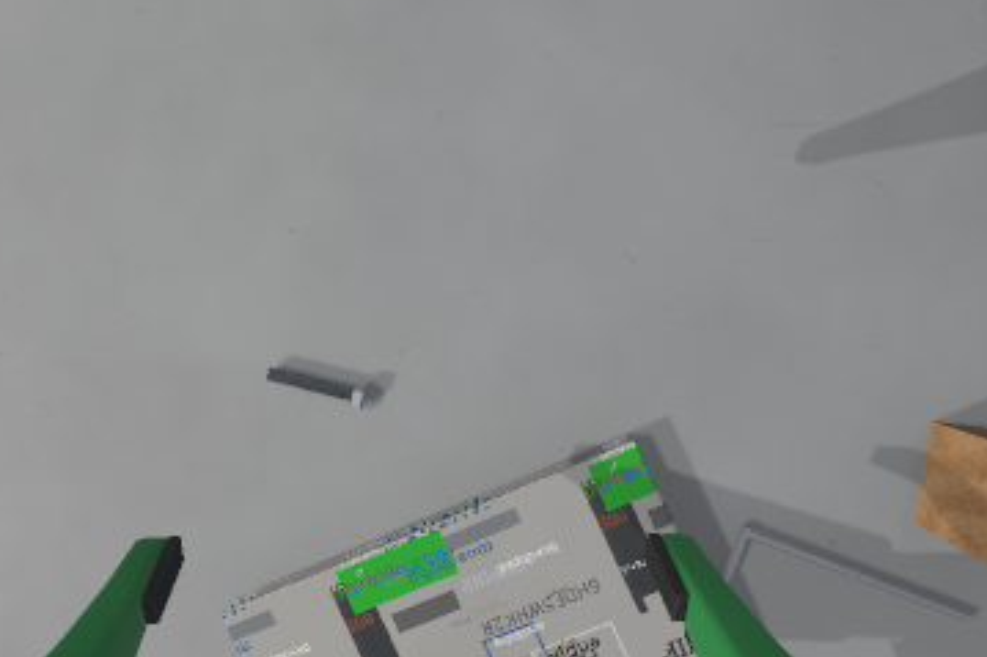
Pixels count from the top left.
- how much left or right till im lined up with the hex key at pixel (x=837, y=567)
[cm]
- right: 13.3 cm
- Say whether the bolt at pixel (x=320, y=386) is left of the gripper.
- yes
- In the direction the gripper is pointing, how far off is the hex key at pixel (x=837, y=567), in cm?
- 7.2 cm
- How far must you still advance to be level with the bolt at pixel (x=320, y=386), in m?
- 0.103 m
